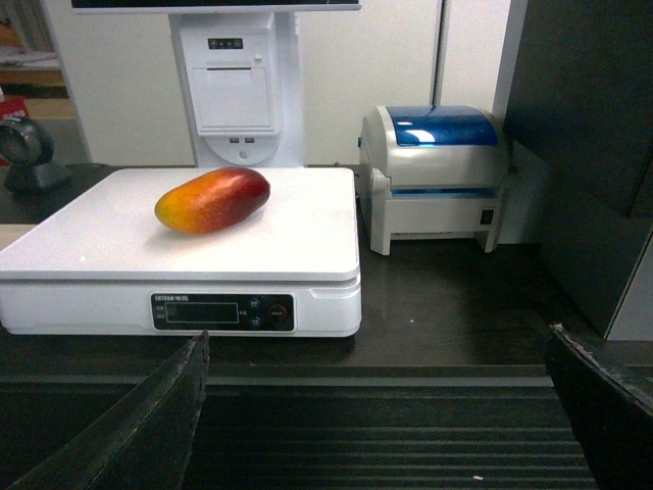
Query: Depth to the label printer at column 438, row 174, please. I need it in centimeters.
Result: Approximately 50.2 centimeters
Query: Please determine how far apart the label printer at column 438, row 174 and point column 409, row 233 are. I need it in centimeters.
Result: Approximately 8.9 centimeters
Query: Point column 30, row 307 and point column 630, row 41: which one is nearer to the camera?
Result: Point column 630, row 41
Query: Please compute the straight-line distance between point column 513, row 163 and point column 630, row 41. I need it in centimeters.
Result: Approximately 22.9 centimeters
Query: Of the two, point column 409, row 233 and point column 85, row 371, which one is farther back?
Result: Point column 409, row 233
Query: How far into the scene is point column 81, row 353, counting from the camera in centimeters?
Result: Approximately 39.9 centimeters
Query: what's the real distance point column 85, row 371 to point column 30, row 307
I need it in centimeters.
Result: Approximately 7.8 centimeters
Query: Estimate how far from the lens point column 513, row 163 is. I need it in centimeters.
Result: Approximately 51.2 centimeters
